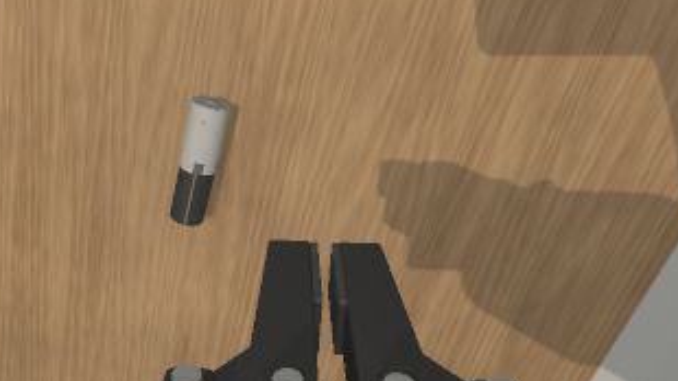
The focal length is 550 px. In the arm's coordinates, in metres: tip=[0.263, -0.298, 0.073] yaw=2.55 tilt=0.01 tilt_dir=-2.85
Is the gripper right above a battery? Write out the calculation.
Battery: pixel (200, 160)
Going straight down, the gripper lands at: (308, 126)
Error right in the image ≈ -0.041 m
Error up in the image ≈ -0.009 m
Image right, in the arm's axes = (cos(yaw), sin(yaw)) = (cos(2.55), sin(2.55)) = (-0.830, 0.558)
Image up, in the arm's axes = (-sin(yaw), cos(yaw)) = (-0.558, -0.830)
Move = error right * image right + error up * image up = -0.041 * (-0.830, 0.558) + (-0.009) * (-0.558, -0.830) = (0.039, -0.015) m
Goal = tip + move = (0.263, -0.298) + (0.039, -0.015) = (0.302, -0.313) m
Length of the move = sqrt(0.039^2 + (-0.015)^2) = 0.042 m
Lined up (within 0.02 m)? 0.042 >= 0.02, so no
